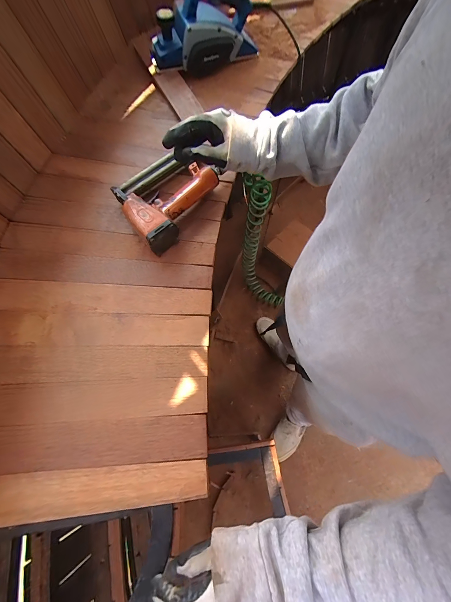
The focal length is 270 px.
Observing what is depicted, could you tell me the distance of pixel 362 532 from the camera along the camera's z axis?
0.287 metres

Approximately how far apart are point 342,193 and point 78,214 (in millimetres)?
509

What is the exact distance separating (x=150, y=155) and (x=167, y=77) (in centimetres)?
25.0

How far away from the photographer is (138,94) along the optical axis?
680 mm

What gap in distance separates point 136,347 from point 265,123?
410 millimetres

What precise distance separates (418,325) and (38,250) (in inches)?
24.09

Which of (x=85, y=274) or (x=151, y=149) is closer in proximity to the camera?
(x=85, y=274)

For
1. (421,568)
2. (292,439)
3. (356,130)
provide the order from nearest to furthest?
(421,568), (356,130), (292,439)

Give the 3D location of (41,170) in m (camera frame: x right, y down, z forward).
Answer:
(-0.410, -0.289, 0.601)

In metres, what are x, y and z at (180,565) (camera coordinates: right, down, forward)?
(-0.051, 0.299, 0.307)

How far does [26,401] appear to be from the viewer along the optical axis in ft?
1.389

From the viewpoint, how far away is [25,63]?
0.549 m

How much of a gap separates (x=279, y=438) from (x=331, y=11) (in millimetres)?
1421

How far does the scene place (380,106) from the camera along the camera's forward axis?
0.741ft

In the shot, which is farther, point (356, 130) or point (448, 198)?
point (356, 130)

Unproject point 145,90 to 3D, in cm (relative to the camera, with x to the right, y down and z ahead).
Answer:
(-20.2, -53.1, 68.5)

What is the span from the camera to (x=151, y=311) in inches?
18.56

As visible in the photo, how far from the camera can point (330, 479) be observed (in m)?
1.064

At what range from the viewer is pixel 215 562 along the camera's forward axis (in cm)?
29.0

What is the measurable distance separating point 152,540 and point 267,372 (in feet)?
3.142

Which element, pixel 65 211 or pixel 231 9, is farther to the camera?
pixel 231 9

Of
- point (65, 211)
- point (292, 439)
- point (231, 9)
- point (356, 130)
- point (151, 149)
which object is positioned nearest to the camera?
point (356, 130)

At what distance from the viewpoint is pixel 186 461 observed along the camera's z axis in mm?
385
